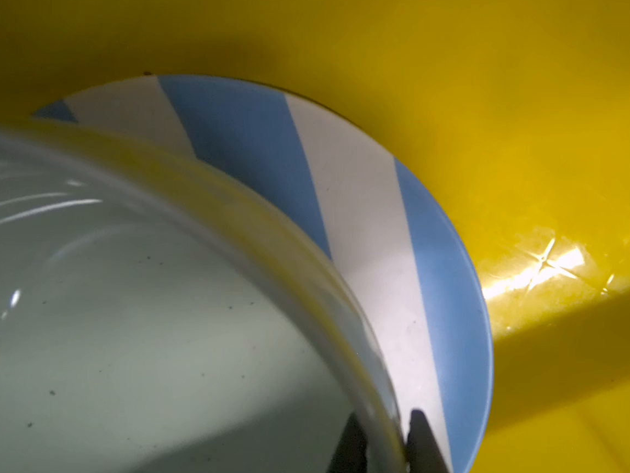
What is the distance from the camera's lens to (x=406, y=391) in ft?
0.47

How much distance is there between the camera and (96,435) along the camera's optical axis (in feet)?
0.50

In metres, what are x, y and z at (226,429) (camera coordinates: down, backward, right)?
(0.067, -0.149, -0.031)

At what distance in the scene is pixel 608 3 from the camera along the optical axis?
0.13 m

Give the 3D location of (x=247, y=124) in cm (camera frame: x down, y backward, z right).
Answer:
(-3.3, -12.1, -2.0)

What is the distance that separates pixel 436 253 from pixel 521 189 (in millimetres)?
65

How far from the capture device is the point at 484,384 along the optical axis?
13.4 cm

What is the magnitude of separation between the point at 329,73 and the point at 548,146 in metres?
0.10

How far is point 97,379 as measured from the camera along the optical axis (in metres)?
0.15

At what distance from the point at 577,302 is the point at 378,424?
15.4 centimetres

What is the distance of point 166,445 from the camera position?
0.502 ft

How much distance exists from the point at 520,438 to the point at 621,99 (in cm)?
16.3

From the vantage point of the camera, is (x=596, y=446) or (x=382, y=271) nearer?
(x=382, y=271)

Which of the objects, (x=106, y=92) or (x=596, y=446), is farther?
(x=596, y=446)

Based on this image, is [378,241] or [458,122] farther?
[458,122]

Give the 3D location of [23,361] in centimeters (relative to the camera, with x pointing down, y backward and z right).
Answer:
(3.8, -14.2, -9.2)

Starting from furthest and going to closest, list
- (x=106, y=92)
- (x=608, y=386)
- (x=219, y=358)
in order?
1. (x=608, y=386)
2. (x=219, y=358)
3. (x=106, y=92)

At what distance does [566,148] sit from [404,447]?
0.462 feet

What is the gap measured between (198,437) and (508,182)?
15.8cm

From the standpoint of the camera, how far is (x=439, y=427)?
14.4cm

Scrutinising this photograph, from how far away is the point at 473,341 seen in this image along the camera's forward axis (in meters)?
0.13

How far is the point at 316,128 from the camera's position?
117 millimetres

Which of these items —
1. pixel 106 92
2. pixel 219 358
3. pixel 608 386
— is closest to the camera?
pixel 106 92
